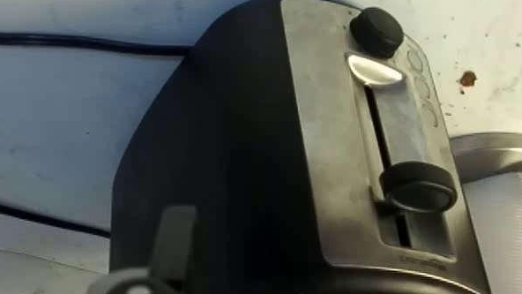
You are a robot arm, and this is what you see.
the round knob width estimate (millimeters): 27
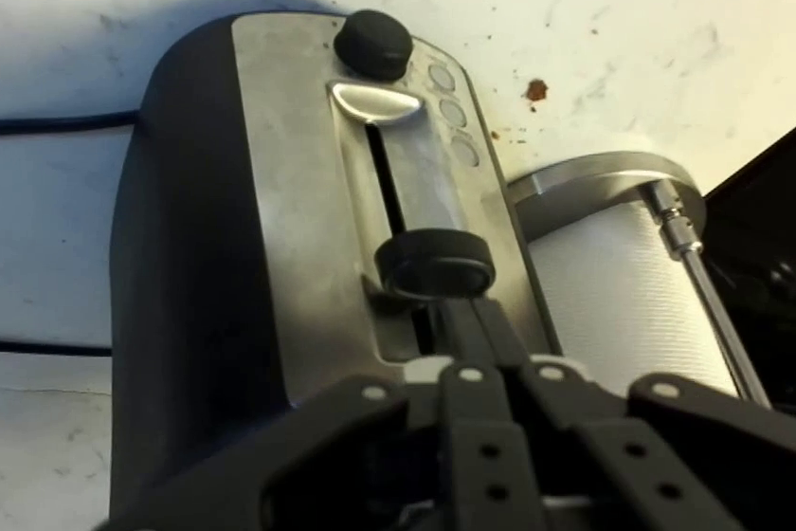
the dial width estimate (millimeters): 28
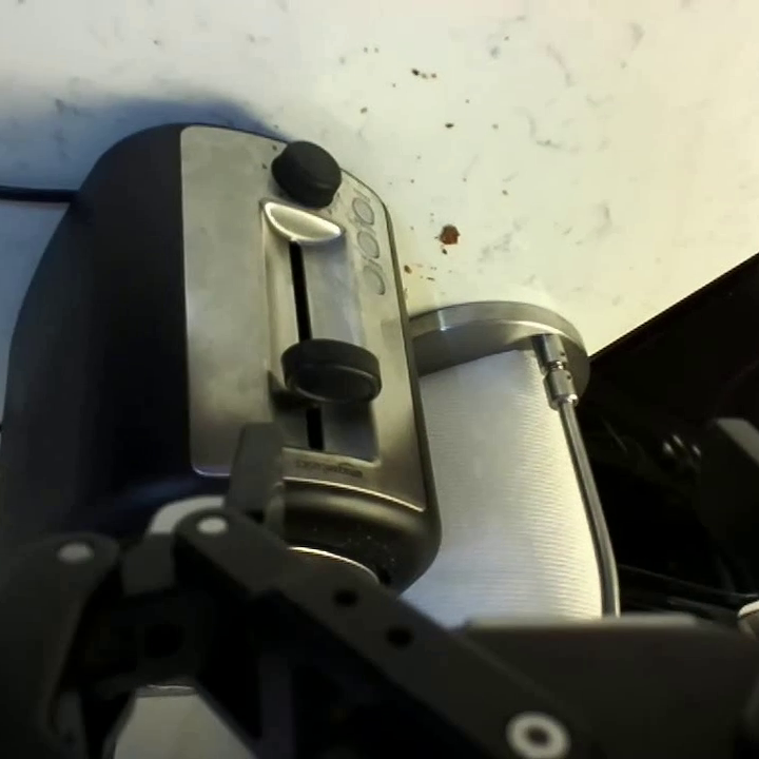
the little black lever width estimate (millimeters): 22
